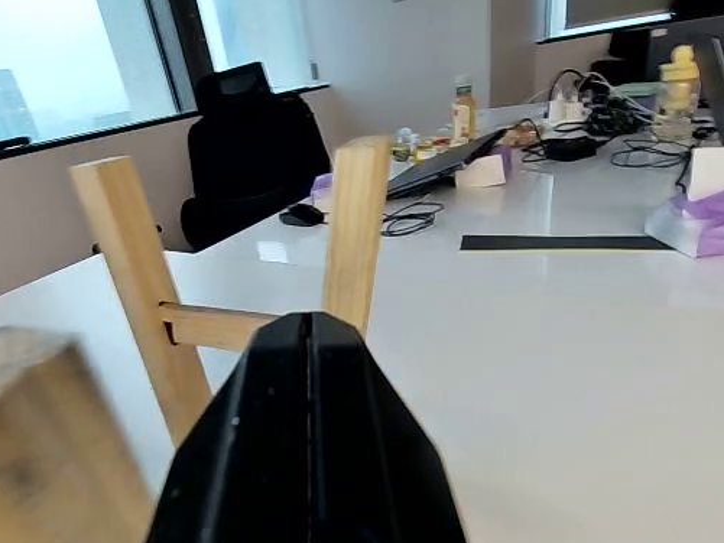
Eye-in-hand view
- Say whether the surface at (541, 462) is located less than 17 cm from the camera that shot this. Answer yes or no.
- no
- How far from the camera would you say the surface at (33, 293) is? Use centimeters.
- The depth is 71.5 cm.
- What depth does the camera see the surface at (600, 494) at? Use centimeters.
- About 27.9 cm.
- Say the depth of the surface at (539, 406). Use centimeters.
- The camera is 35.3 cm from the surface at (539, 406).
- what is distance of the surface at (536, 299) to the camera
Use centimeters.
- Its depth is about 50.3 cm.
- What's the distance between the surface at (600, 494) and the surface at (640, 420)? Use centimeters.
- It's about 8.0 cm.
